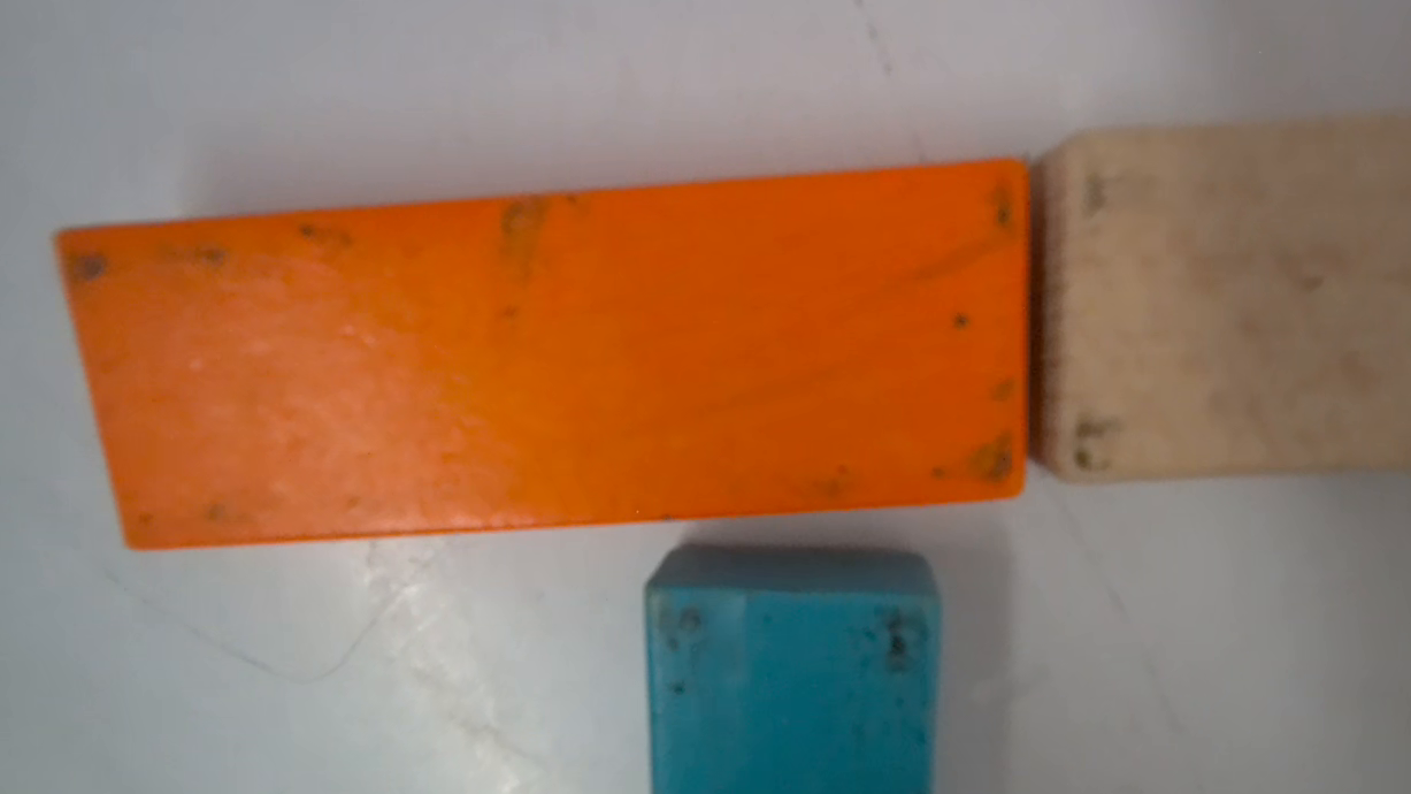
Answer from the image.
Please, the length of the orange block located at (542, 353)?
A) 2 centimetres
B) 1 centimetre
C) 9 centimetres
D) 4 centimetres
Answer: C
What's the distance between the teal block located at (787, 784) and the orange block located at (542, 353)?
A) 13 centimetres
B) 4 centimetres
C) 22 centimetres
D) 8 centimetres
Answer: B
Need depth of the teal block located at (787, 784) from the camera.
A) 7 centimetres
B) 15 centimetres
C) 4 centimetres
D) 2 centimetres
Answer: A
